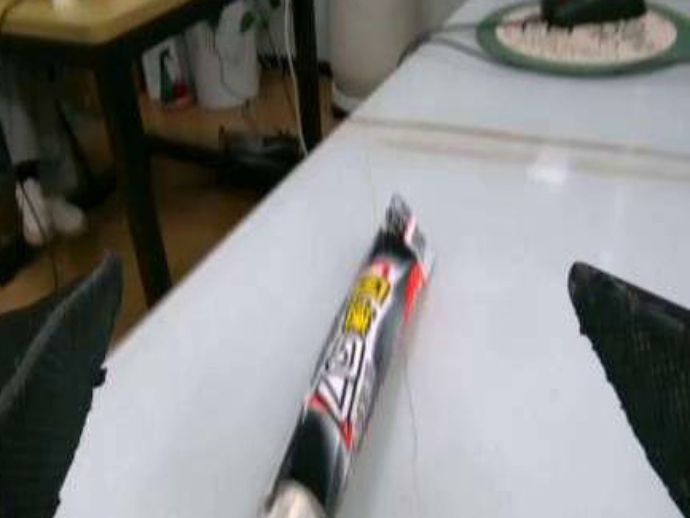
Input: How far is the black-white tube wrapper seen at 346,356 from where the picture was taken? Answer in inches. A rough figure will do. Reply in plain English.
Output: Relative to the camera, the black-white tube wrapper seen at 346,356 sits at a depth of 9 inches.
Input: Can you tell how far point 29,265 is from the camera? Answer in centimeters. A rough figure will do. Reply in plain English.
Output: The distance between the lens and point 29,265 is 174 centimeters.
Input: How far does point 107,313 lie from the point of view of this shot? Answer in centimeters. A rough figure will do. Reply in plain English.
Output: Point 107,313 sits 11 centimeters from the camera.
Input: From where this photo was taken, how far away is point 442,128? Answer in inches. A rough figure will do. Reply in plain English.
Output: The depth of point 442,128 is 18 inches.
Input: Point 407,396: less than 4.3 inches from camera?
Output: nope
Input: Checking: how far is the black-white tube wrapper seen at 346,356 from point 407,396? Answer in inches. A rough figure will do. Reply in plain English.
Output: The distance of the black-white tube wrapper seen at 346,356 from point 407,396 is about 2 inches.
